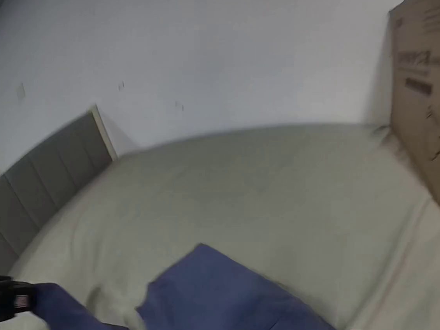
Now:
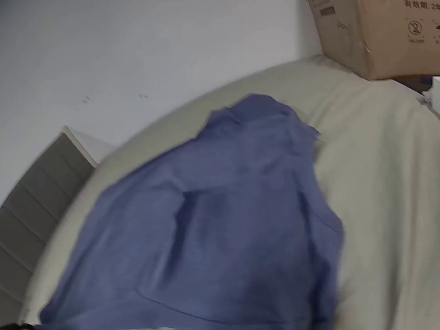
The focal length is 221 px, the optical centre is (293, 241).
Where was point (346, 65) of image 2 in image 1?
[419, 167]
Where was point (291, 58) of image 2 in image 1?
[354, 119]
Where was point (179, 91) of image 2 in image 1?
[221, 115]
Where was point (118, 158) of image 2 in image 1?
[132, 173]
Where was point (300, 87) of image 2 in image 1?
[359, 193]
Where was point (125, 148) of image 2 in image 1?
[145, 160]
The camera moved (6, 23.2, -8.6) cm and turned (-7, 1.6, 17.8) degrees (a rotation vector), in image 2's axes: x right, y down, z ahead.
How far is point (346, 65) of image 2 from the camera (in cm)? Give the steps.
Match in image 1: (419, 167)
Lens distortion: too large to triangulate
Depth: about 56.7 cm
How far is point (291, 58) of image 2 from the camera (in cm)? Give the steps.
Match in image 1: (354, 119)
Lens distortion: too large to triangulate
Depth: about 82.7 cm
